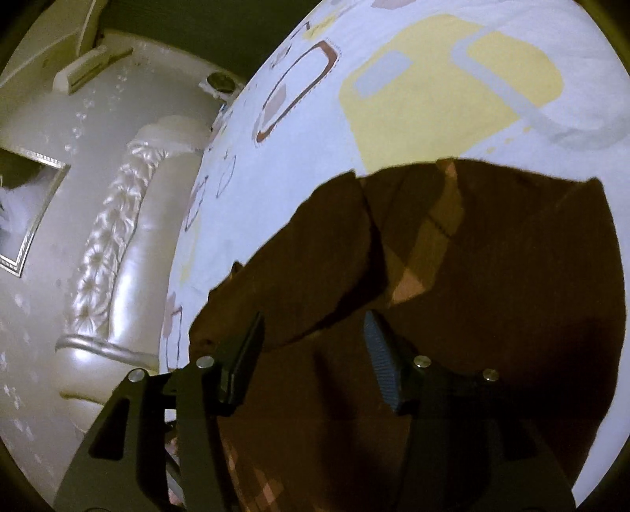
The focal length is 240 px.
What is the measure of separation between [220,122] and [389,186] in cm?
148.3

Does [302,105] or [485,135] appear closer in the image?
[485,135]

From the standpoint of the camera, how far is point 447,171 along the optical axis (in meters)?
0.103

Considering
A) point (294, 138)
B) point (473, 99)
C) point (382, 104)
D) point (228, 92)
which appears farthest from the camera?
point (228, 92)

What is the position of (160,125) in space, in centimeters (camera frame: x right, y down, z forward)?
(-101.0, -85.9, 119.7)

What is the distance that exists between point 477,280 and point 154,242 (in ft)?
3.993

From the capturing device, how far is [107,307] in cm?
75.4

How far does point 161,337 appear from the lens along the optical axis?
31.94 inches

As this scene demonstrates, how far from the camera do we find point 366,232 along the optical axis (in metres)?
0.138

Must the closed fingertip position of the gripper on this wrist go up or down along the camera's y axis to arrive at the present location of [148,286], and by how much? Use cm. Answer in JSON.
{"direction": "down", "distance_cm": 9.7}

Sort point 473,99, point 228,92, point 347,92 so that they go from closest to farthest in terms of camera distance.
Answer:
point 473,99, point 347,92, point 228,92

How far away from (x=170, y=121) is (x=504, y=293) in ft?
5.962

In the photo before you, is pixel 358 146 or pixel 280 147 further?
pixel 280 147

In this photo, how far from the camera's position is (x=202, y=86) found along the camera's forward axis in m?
1.558

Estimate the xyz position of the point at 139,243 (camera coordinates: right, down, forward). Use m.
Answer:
(-0.829, -0.059, 0.936)

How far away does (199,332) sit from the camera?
321 millimetres

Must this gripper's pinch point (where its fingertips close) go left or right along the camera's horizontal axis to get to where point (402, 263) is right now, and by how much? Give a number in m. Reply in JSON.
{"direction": "right", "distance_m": 0.043}

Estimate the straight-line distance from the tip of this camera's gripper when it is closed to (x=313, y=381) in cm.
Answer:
4.2

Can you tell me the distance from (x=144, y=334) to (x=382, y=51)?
112.5cm

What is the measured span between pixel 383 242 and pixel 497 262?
0.209 feet

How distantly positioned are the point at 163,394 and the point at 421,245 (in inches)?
4.96

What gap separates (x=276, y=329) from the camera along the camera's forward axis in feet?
0.589

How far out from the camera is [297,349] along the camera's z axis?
15.8cm

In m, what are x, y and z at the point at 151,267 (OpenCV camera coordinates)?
(-0.736, 0.052, 0.926)

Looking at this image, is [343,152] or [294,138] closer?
[343,152]

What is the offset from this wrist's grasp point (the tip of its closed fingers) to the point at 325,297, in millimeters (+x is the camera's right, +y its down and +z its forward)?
(6, -11, 19)

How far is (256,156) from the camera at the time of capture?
37.8 centimetres
